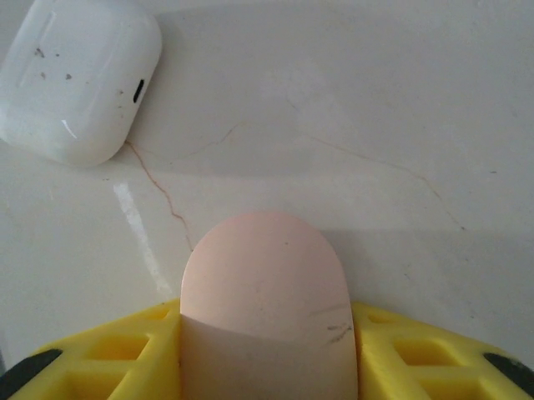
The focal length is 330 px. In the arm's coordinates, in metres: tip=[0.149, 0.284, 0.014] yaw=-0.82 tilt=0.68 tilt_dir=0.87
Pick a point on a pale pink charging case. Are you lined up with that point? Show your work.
Pale pink charging case: at (263, 300)
Going straight down, the gripper lands at: (270, 317)
Gap right in the picture ≈ 0.000 m
Gap up in the picture ≈ 0.006 m
Picture right, in the arm's axes = (cos(yaw), sin(yaw)) = (cos(-0.82), sin(-0.82)) = (0.682, -0.731)
Picture up, in the arm's axes = (-sin(yaw), cos(yaw)) = (0.731, 0.682)
Move = gap right × picture right + gap up × picture up = 0.000 × (0.682, -0.731) + 0.006 × (0.731, 0.682) = (0.004, 0.004) m
New position = tip + move = (0.149, 0.284) + (0.004, 0.004) = (0.153, 0.288) m
Length of the move = √(0.004² + 0.004²) = 0.006 m
Lined up (within 0.02 m)? 0.006 < 0.02, so yes
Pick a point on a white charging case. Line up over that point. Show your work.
White charging case: at (79, 79)
Going straight down, the gripper lands at: (270, 317)
Gap right in the picture ≈ -0.058 m
Gap up in the picture ≈ 0.070 m
Picture right, in the arm's axes = (cos(yaw), sin(yaw)) = (cos(-0.82), sin(-0.82)) = (0.682, -0.731)
Picture up, in the arm's axes = (-sin(yaw), cos(yaw)) = (0.731, 0.682)
Move = gap right × picture right + gap up × picture up = -0.058 × (0.682, -0.731) + 0.070 × (0.731, 0.682) = (0.012, 0.090) m
New position = tip + move = (0.149, 0.284) + (0.012, 0.090) = (0.161, 0.374) m
Length of the move = √(0.012² + 0.090²) = 0.091 m
Lined up to begin with (within 0.02 m)? 0.091 ≥ 0.02, so no
